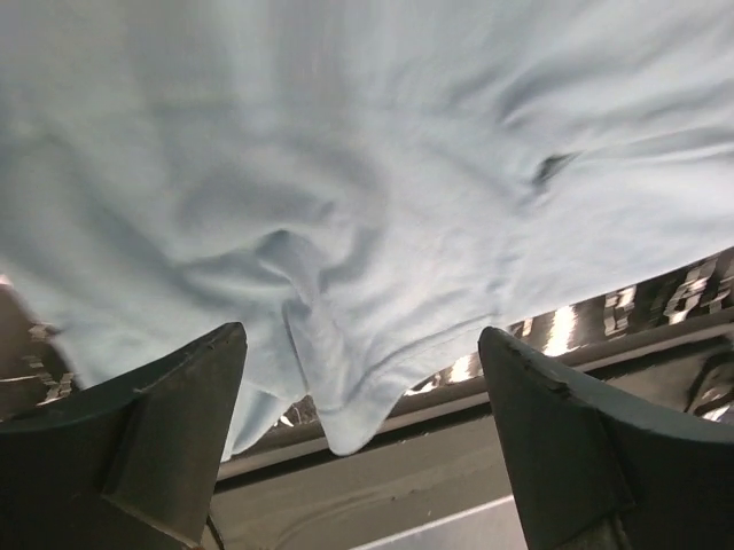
Which of point (170,422) and point (366,275) is the camera farther from? Answer in a sentence. Depth comparison of point (170,422) and point (366,275): the farther is point (366,275).
Depth of point (226,45) from the viewer, in centimeters? Answer in a sentence. From where the picture was taken, point (226,45) is about 15.9 cm away.
How do point (625,222) and point (576,448) compare, which is closer to the camera? Answer in a sentence. Weighing point (625,222) against point (576,448) for camera distance, the nearer is point (576,448).
What is the depth value of point (294,493), in centimeters? Answer in a sentence. The distance between the camera and point (294,493) comes out to 30.7 cm.
What's the as-the-crow-flies distance from point (625,222) to point (170,422), in centimeters? Tell me briefly. The Euclidean distance from point (625,222) to point (170,422) measures 26.6 cm.
